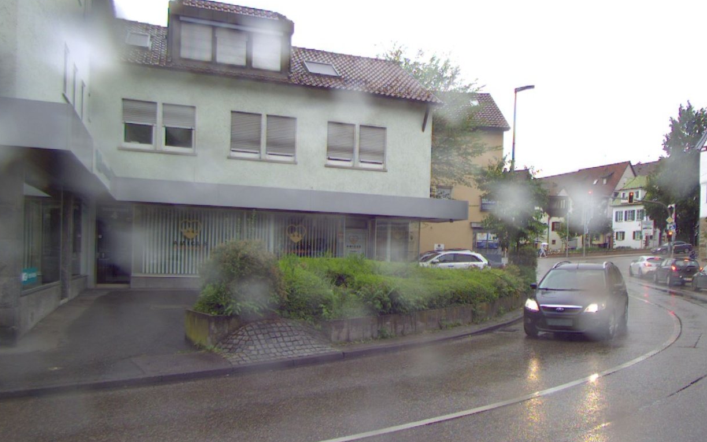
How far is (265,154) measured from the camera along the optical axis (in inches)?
761

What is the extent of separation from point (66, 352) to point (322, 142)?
12731 millimetres

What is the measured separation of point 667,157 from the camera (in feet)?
240

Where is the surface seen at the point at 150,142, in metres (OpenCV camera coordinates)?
(-6.35, -2.35, 18.30)

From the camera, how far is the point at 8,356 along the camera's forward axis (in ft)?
27.4

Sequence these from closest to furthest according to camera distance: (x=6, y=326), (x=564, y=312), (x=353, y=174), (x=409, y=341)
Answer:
(x=6, y=326) → (x=409, y=341) → (x=564, y=312) → (x=353, y=174)

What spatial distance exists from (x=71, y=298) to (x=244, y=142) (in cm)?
760

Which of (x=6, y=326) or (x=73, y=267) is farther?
(x=73, y=267)

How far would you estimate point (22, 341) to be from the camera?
8.91 meters

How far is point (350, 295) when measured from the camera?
11.7 m

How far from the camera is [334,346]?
9.82 m

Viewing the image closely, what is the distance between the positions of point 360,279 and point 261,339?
3.45m

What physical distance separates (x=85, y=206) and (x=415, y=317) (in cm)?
1109

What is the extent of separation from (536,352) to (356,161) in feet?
34.6

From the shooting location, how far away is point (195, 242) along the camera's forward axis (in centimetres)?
1862

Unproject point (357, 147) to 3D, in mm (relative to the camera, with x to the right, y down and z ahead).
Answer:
(166, -2481, 20346)

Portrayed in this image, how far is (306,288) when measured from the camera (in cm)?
1035

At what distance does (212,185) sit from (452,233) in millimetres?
19219

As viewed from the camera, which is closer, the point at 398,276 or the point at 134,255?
the point at 398,276

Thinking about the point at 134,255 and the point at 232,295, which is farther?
the point at 134,255

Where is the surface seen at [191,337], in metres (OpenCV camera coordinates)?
(-2.71, 1.88, 9.53)

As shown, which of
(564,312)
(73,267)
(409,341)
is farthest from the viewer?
(73,267)

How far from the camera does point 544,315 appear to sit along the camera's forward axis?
11679 mm
